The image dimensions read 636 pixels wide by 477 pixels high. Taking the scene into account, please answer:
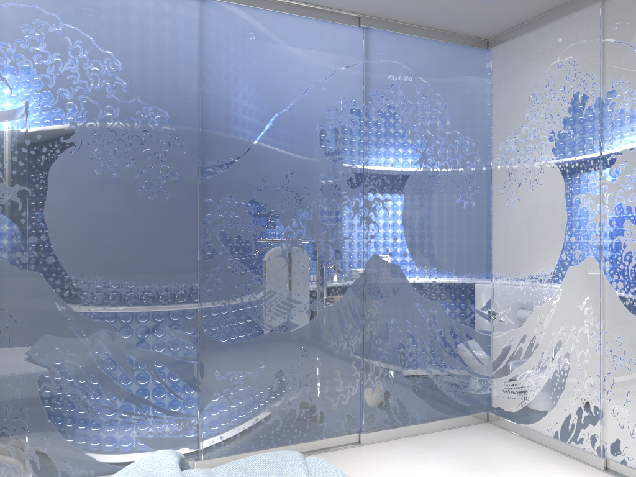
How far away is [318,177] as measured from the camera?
11.2ft

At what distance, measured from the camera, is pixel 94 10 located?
9.45 ft

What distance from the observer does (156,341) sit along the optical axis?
3.02m

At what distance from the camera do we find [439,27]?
3722 millimetres

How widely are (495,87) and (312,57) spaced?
1382 mm

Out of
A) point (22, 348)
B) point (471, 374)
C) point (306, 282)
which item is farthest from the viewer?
point (471, 374)

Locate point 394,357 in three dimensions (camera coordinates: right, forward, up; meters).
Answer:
(0.50, 3.62, -0.78)

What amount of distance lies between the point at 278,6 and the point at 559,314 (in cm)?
254

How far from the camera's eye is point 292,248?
334cm

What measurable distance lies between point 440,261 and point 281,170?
129 centimetres

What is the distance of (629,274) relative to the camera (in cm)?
301

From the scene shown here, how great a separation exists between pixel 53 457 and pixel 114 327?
70cm

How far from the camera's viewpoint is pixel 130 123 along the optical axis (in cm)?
296

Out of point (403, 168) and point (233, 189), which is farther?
point (403, 168)

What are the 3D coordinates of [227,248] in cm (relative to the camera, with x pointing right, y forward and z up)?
(-52, 316, -6)

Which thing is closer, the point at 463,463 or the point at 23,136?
the point at 23,136

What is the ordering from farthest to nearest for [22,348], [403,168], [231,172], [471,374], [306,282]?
[471,374] → [403,168] → [306,282] → [231,172] → [22,348]

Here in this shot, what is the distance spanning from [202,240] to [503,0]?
7.50 ft

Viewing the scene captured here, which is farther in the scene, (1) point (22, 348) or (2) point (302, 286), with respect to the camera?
(2) point (302, 286)

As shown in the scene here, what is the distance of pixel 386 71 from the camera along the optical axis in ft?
11.8

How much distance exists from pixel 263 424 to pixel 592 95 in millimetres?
2719

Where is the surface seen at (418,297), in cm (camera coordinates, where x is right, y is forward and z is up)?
(68, 371, -40)

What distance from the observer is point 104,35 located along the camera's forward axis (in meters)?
2.90
